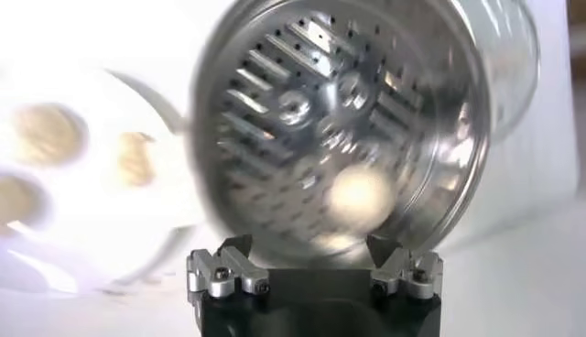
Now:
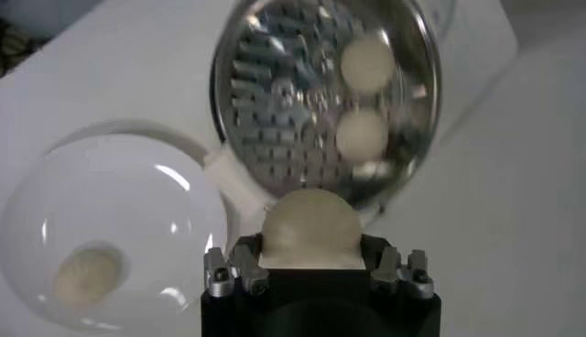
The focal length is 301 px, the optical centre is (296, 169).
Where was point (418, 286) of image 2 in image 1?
on the gripper
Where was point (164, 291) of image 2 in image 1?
hidden
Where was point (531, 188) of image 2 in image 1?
out of view
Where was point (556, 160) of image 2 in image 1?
out of view
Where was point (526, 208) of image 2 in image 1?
out of view
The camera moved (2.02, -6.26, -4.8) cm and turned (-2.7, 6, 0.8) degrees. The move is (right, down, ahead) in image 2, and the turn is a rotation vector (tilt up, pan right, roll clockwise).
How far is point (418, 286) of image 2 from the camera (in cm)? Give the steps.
Same point in image 1: it moves with the camera, so can't triangulate
Estimated depth ≈ 14.6 cm
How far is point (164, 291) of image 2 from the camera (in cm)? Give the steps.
Same point in image 1: hidden, so can't triangulate
Estimated depth ≈ 50.9 cm
